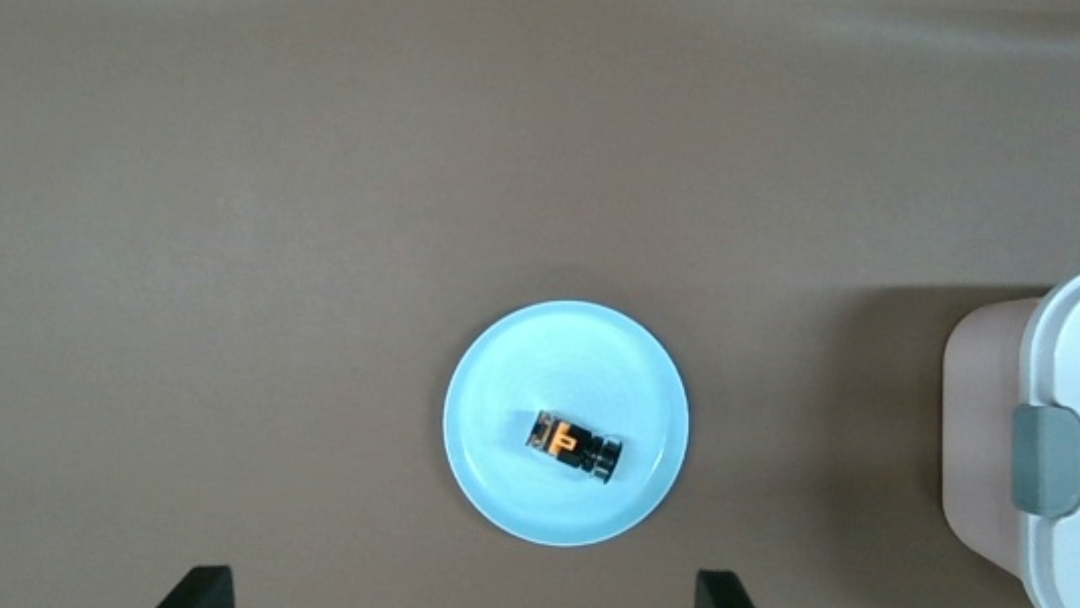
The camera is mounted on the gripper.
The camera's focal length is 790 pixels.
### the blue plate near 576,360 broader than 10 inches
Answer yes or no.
No

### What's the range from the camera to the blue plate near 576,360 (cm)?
Roughly 60.7 centimetres from the viewpoint.

